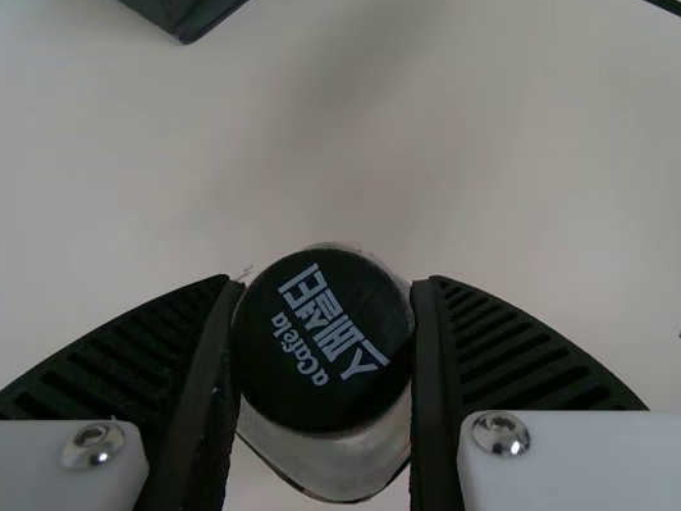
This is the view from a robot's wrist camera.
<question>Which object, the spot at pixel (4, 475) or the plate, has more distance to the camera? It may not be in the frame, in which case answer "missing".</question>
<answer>missing</answer>
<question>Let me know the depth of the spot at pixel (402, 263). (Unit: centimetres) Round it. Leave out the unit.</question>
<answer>33</answer>
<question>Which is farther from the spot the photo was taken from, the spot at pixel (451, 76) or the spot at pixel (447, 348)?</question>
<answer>spot at pixel (451, 76)</answer>
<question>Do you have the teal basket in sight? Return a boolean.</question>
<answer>False</answer>
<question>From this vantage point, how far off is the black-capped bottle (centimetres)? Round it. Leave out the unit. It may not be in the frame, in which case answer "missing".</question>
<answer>10</answer>
